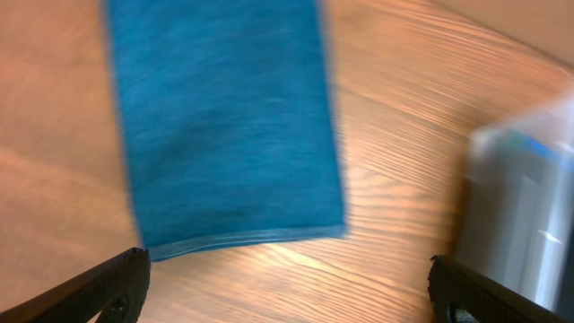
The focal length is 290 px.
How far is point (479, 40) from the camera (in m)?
0.41
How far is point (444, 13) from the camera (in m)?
0.41
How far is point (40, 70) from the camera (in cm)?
31.9
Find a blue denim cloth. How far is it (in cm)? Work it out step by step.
Location: (220, 68)
Edges: (123, 131), (328, 104)
Apparent size = √((328 - 123)² + (131 - 104)²) = 207 px
Physical size ≈ 21.0 cm
Distance = focal length · physical size / apparent size = 290 · 21.0 / 207 = 29.4 cm
